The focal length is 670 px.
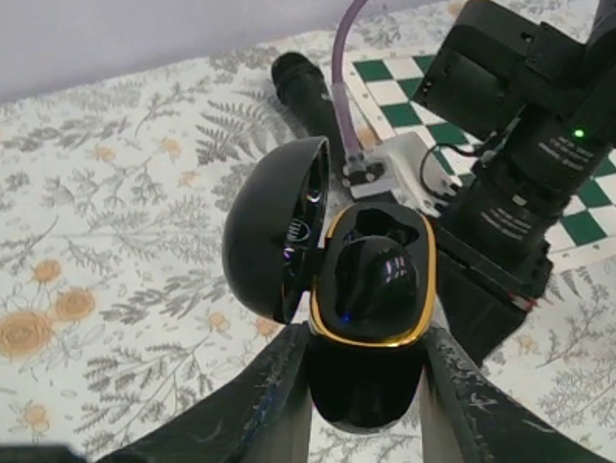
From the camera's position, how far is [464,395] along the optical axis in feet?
0.321

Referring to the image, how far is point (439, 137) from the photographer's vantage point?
68.4 centimetres

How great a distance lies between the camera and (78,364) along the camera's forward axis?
483mm

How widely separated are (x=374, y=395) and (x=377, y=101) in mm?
617

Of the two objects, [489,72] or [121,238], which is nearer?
[489,72]

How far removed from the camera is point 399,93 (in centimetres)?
72.2

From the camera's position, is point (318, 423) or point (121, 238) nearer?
point (318, 423)

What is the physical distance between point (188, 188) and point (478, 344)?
0.951ft

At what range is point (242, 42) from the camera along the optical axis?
74.4 cm

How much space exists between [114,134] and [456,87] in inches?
14.36

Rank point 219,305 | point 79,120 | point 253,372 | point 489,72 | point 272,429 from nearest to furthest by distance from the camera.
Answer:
point 272,429 < point 253,372 < point 489,72 < point 219,305 < point 79,120

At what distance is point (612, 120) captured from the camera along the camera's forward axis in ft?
1.104

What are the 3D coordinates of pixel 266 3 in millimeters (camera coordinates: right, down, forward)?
(-43, -241, 725)

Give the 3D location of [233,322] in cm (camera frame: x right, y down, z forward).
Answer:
(-5.6, 7.0, 51.8)

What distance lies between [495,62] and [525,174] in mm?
71

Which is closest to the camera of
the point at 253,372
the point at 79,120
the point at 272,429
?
the point at 272,429

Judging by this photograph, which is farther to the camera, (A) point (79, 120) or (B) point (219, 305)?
(A) point (79, 120)

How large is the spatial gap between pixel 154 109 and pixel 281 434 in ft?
1.978

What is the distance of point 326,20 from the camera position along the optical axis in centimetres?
78.8

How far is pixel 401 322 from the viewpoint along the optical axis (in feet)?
0.383

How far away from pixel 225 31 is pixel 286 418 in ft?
2.212

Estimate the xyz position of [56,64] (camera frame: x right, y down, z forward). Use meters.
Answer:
(-0.231, -0.154, 0.648)

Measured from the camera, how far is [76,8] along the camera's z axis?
62.1 centimetres
